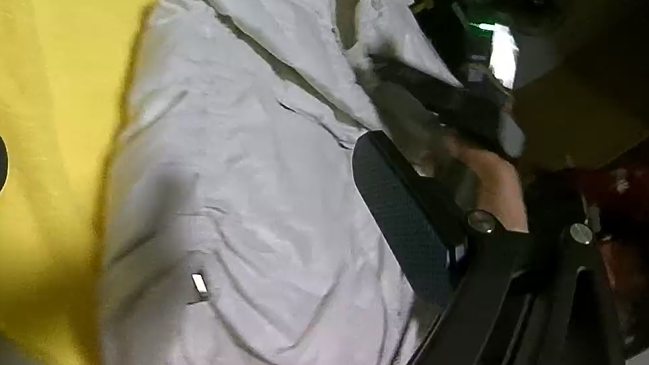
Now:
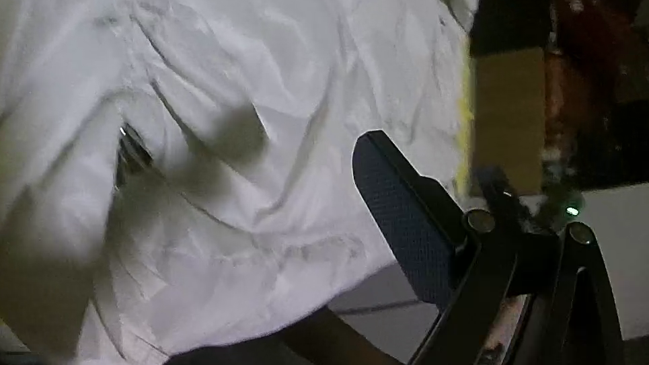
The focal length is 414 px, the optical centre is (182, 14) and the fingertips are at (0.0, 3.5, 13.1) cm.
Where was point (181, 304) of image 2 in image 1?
out of view
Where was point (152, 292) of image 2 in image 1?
out of view
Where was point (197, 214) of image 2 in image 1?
[236, 341]
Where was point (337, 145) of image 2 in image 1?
[345, 318]
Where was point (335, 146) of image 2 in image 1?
[343, 318]
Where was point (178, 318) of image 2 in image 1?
out of view
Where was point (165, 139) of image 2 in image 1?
[222, 285]
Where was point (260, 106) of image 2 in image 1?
[286, 281]
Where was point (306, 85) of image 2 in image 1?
[320, 271]
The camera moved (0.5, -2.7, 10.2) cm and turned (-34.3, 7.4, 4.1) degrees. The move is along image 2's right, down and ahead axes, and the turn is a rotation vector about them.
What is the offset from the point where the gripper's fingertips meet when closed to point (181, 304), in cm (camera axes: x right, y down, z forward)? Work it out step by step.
Match in image 1: out of view, so can't triangulate
Estimated depth ≈ 11.9 cm
Right of the camera ≈ 0.0 cm
Down from the camera ≈ 10.2 cm
From the fingertips = (right, down, depth) − fingertips = (0.0, 10.2, 11.9) − (0.0, 3.5, 13.1) = (0.0, 6.7, -1.2) cm
Is that point where the fingertips would close? no
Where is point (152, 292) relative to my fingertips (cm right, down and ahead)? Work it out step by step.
Match in image 1: out of view, so can't triangulate
Estimated depth ≈ 11.1 cm
Right of the camera ≈ -1.0 cm
Down from the camera ≈ 8.9 cm
From the fingertips = (right, down, depth) − fingertips = (-1.0, 8.9, 11.1) − (0.0, 3.5, 13.1) = (-1.0, 5.4, -2.0) cm
Is that point where the fingertips would close? no
